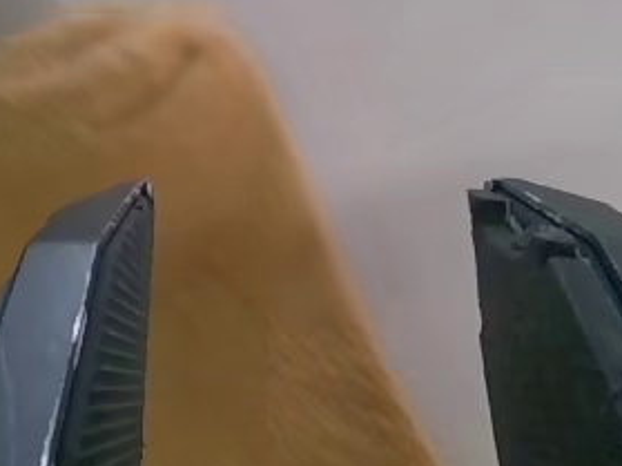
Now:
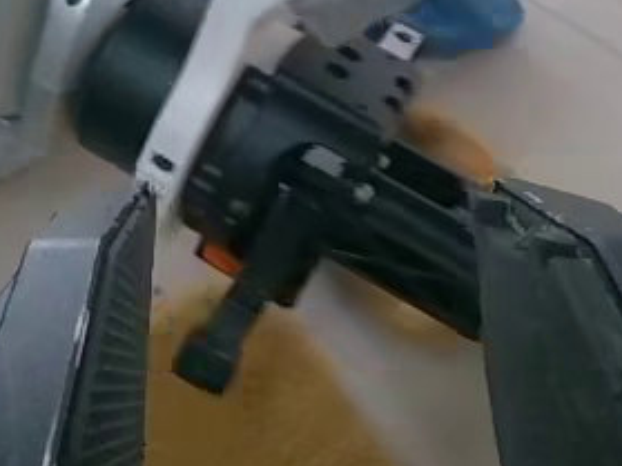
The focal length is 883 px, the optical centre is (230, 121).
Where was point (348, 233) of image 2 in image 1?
moved
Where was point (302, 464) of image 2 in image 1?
[253, 315]
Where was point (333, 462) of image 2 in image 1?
[296, 322]
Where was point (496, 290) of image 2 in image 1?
on the gripper
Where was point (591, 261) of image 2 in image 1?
on the gripper
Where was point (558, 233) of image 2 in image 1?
on the gripper
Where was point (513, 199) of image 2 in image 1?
on the gripper
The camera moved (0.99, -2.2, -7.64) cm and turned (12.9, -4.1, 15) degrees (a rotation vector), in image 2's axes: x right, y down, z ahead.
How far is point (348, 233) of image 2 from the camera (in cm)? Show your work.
Match in image 1: it moved, so can't triangulate
Estimated depth ≈ 20.8 cm
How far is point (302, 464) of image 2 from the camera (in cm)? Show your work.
Match in image 1: (253, 315)
Lens distortion: small
Without the rotation = (253, 315) rotated by (-12.9, 4.1, -15) degrees = (402, 515)
Disparity in x = 402 - 302 = 100 px
Pixels from centre = 402 - 230 = 172 px
Depth = (focal length × move right - pixels from centre × move ahead) / disparity = (883 × 0.99 - 172 × (-7.64)) / 100 = (874.17 - (-1314.08)) / 100 = 2188.25 / 100 = 21.9 cm
